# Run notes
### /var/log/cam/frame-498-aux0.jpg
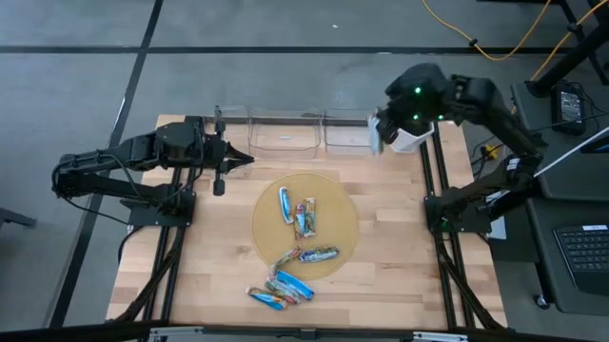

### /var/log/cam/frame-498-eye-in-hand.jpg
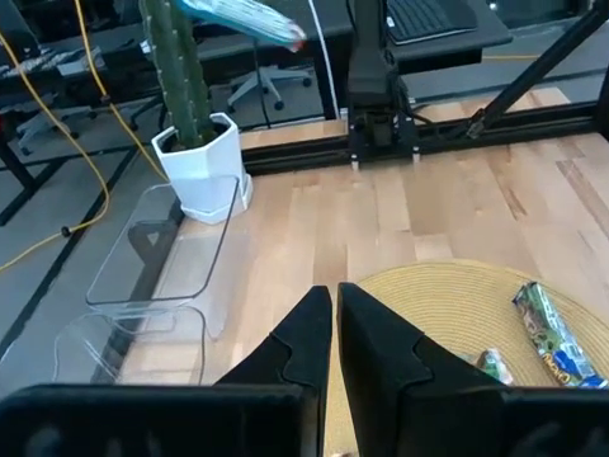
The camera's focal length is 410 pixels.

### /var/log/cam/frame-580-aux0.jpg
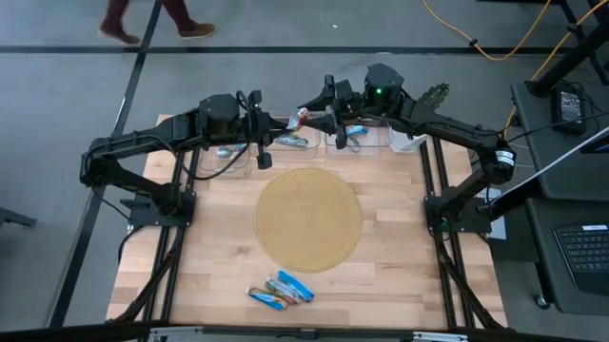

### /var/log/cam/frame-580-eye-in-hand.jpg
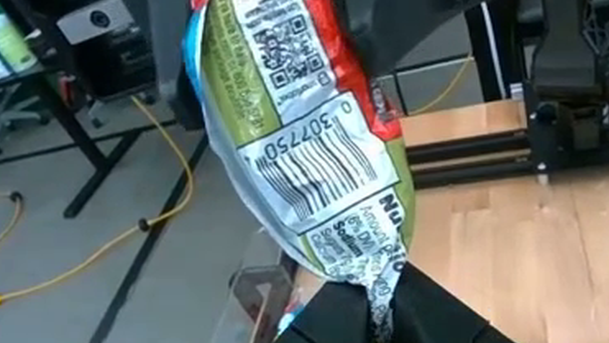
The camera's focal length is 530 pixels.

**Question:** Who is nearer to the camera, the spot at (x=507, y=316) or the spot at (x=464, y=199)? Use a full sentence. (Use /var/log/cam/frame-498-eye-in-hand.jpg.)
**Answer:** Between the spot at (x=507, y=316) and the spot at (x=464, y=199), the one more in the foreground is the spot at (x=507, y=316).

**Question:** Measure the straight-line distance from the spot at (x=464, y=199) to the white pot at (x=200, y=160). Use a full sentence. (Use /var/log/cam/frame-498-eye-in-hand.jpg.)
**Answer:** The distance of the spot at (x=464, y=199) from the white pot at (x=200, y=160) is about 16.3 inches.

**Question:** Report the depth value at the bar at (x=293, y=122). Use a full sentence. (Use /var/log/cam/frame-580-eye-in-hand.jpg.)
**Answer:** Looking through the camera, the bar at (x=293, y=122) is about 4.4 inches away.

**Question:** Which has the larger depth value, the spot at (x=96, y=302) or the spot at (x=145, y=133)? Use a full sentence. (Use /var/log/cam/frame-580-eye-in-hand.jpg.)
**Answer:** Checking the spot at (x=96, y=302) against the spot at (x=145, y=133), the farther from the camera turns out to be the spot at (x=145, y=133).

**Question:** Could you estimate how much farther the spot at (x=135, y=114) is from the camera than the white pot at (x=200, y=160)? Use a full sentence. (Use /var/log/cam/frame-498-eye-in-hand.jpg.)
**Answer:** The spot at (x=135, y=114) is more remote from the camera than the white pot at (x=200, y=160) by 114.5 inches.

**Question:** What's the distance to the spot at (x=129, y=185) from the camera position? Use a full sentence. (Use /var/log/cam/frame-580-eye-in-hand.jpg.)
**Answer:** The spot at (x=129, y=185) has a depth from the camera of 123.7 inches.

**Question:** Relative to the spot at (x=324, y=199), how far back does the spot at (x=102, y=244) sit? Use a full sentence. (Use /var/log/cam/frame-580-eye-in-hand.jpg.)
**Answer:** Relative to the camera, the spot at (x=102, y=244) is deeper than the spot at (x=324, y=199) by 102.9 inches.

